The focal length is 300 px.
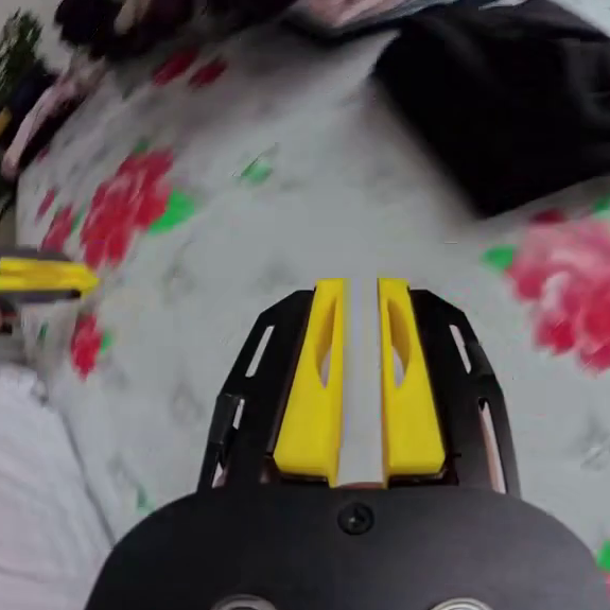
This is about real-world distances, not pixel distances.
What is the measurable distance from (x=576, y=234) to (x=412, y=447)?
0.26 m

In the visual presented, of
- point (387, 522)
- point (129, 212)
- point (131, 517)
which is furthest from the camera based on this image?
point (129, 212)

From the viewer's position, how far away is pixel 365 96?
0.29 meters

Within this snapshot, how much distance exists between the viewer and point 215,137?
0.35 metres

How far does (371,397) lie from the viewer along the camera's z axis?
8.38 inches

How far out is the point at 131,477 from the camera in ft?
0.86

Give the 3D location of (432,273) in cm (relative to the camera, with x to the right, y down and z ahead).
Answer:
(10.0, -2.5, 22.1)

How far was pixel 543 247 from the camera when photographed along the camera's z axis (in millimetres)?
194

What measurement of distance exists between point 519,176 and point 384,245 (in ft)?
0.45

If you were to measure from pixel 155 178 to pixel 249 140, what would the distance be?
5.79 inches

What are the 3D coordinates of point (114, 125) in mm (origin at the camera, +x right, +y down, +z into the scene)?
(-411, -358, 488)

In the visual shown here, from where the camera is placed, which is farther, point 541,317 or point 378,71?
point 378,71

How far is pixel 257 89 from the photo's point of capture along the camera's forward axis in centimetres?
35.7

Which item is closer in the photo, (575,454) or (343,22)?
(575,454)

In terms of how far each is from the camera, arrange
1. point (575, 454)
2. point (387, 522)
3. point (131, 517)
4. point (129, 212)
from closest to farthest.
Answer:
point (387, 522) → point (575, 454) → point (131, 517) → point (129, 212)

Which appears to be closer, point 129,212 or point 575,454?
point 575,454

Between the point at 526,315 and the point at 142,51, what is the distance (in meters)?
1.02

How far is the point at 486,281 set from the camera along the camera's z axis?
20.5 cm

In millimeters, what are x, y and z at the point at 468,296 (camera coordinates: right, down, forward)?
(125, -6, 207)

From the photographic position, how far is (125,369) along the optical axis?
0.29 meters

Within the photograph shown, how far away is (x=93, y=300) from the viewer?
342 millimetres

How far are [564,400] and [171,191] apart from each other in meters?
0.46

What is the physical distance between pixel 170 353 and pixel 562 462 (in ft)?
1.16
